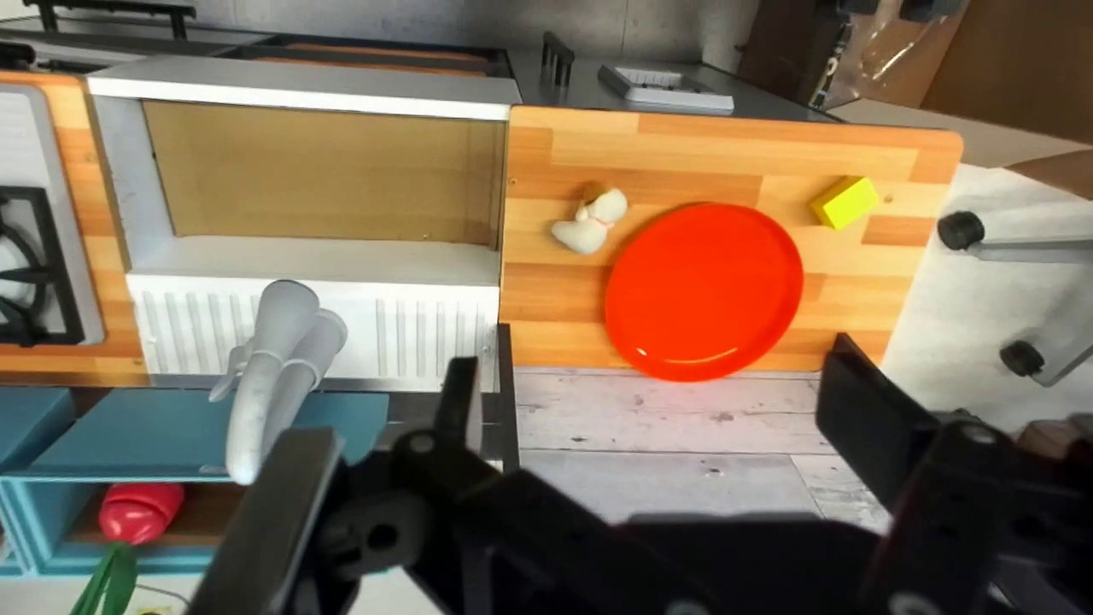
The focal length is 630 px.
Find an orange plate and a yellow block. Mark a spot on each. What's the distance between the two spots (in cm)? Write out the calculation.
Orange plate: at (704, 290), depth ≈ 59.1 cm
Yellow block: at (845, 202), depth ≈ 55.0 cm
Difference in the image plane ≈ 13.7 cm
Depth difference = 59.1 − 55.0 = 4.1 cm
Distance = √(difference in the image plane² + depth difference²) = √(13.7² + 4.1²) = 14.3 cm
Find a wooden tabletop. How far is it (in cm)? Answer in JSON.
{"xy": [905, 162], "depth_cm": 55.5}
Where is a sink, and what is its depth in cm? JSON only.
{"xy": [333, 256], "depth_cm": 62.1}
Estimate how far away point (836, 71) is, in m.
0.70
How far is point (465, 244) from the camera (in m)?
0.67
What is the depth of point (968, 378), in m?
1.34
